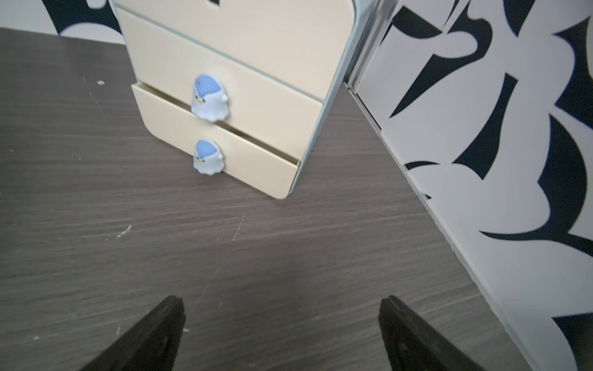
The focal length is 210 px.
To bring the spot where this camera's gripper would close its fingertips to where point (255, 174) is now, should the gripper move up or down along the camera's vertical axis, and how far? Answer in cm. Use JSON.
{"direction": "up", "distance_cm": 6.1}

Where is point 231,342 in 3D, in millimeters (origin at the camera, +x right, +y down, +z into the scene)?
(-39, 101, 145)

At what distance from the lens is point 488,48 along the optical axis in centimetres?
25.5

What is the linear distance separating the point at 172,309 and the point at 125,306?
0.283 feet

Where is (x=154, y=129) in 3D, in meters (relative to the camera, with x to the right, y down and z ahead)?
(-0.135, -0.054, 0.210)

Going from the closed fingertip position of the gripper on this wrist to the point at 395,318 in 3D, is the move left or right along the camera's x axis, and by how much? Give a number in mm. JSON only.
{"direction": "right", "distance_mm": 43}

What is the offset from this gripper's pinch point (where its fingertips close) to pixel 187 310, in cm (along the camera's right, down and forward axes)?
(-7.3, 3.2, 5.4)

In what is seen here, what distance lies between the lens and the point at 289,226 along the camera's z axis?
20.6cm

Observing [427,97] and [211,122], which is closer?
[211,122]

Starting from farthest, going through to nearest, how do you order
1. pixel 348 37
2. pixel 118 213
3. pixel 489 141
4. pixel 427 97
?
pixel 427 97 > pixel 489 141 > pixel 118 213 > pixel 348 37

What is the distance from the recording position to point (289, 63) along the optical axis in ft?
0.431

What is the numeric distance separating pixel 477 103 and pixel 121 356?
1.297ft

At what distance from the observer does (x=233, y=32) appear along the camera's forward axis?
131mm

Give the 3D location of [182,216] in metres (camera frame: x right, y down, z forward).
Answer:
(-0.095, 0.026, 0.187)

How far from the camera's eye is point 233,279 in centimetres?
16.7

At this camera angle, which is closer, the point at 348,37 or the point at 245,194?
the point at 348,37

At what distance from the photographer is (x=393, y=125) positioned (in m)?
0.386

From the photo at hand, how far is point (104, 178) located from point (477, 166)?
0.435 m

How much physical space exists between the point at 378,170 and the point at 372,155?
0.094 feet

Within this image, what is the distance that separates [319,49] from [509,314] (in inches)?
11.76

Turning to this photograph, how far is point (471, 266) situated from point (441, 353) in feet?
0.794

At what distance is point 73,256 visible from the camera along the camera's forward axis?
152mm

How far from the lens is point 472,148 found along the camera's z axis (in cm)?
28.4

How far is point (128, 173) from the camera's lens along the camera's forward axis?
19.9 cm

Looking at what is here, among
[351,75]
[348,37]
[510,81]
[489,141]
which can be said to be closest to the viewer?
[348,37]

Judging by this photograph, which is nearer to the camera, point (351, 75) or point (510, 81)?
point (510, 81)

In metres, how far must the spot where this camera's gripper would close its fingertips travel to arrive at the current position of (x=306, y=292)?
0.086
